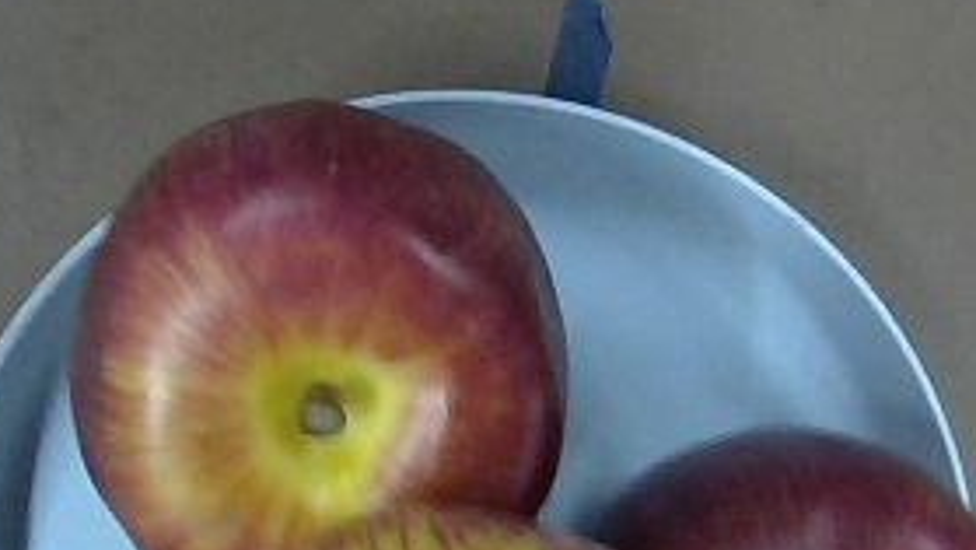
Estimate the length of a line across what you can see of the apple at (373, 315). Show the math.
Physical size ≈ 7.0 cm
Edges: (81, 436), (537, 248)
Apparent size = √((537 − 81)² + (436 − 248)²) = 493 px
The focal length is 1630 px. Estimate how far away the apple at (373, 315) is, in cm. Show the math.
Depth = focal length × physical size / apparent size = 1630 × 7.0 / 493 = 23.1 cm
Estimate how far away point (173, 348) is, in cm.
22.2
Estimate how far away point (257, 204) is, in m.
0.221
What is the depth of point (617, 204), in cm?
27.8
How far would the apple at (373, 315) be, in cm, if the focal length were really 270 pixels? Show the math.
Depth = focal length × physical size / apparent size = 270 × 7.0 / 493 = 3.8 cm
